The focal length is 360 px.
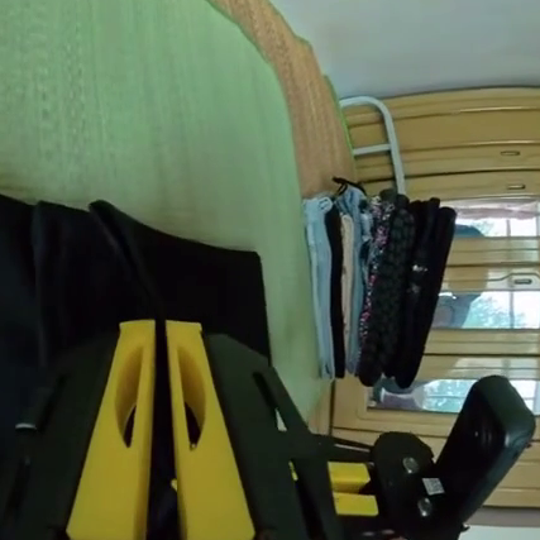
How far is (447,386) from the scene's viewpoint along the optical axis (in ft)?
6.048

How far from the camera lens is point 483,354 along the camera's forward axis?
1737 mm

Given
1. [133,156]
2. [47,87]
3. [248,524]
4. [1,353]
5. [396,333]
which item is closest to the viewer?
[248,524]

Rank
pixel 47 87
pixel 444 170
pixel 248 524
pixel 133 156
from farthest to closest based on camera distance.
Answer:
pixel 444 170, pixel 133 156, pixel 47 87, pixel 248 524

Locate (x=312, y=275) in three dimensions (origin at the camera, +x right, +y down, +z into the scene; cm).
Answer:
(10.5, 1.0, 88.5)

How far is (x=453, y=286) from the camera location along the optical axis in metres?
1.752

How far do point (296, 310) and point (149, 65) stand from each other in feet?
1.751

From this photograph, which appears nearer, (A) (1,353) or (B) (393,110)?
(A) (1,353)

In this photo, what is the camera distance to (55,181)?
0.218 metres

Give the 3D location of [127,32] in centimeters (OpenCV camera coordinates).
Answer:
(-12.8, -25.7, 31.7)

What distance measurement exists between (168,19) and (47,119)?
28.8cm

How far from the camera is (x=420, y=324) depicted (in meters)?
0.843

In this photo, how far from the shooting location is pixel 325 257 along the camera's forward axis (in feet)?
2.877

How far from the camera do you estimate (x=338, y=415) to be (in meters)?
2.077

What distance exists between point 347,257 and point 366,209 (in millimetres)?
123

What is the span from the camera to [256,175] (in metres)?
0.591

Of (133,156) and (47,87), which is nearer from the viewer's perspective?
(47,87)

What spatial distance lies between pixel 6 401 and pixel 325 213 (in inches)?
31.45

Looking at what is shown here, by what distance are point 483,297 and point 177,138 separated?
1798mm

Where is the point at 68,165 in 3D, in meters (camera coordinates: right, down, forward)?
(-0.142, -0.084, 0.232)

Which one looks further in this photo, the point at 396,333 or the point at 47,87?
the point at 396,333

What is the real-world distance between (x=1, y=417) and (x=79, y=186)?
0.571 ft

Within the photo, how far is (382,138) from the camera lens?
5.792 ft
